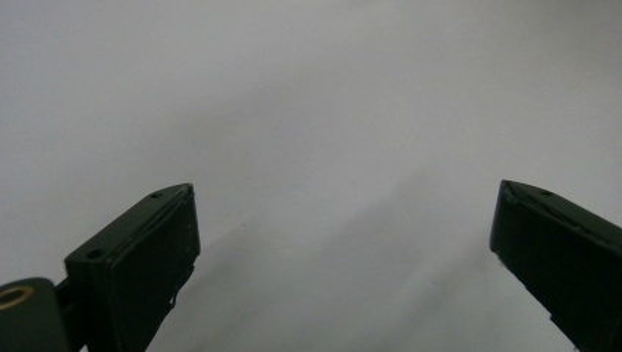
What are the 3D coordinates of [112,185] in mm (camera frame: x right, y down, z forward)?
(-80, 4, 126)

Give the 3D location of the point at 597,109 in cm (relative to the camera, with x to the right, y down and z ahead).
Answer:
(14.2, -3.3, 15.6)

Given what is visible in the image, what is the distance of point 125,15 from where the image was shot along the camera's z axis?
17.2 centimetres

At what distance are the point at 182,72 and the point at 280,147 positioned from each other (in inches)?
2.56

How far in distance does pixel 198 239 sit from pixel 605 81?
0.693ft

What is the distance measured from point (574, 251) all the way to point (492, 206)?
0.218 ft

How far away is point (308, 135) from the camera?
141 mm

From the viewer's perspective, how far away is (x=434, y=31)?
0.177 metres

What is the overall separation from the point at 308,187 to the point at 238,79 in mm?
66

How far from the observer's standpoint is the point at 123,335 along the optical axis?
0.059m

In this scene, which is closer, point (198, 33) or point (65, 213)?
point (65, 213)

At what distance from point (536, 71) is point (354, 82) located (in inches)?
3.89

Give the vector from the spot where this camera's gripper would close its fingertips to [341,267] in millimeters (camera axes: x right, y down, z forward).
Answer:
(1, 26, 2)

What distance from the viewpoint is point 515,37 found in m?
0.179

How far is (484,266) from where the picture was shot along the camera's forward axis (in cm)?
11.8

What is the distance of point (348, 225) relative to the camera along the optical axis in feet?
0.405

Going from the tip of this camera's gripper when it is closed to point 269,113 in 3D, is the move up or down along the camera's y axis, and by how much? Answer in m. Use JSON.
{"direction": "up", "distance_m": 0.036}

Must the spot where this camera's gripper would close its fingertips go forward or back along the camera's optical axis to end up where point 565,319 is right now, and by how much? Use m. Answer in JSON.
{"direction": "back", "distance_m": 0.044}

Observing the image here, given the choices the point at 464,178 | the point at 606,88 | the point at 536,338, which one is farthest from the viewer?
the point at 606,88

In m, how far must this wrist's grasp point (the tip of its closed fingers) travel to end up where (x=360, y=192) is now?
0.019

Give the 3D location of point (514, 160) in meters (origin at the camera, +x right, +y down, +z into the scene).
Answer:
(0.090, -0.007, 0.140)

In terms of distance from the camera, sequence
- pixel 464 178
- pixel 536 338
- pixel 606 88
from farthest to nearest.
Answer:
pixel 606 88
pixel 464 178
pixel 536 338

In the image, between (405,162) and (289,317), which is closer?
(289,317)

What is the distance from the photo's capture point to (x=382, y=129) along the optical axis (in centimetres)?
14.5

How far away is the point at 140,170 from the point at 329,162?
3.08 inches

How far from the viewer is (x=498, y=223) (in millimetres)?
88

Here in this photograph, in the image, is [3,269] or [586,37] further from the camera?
[586,37]
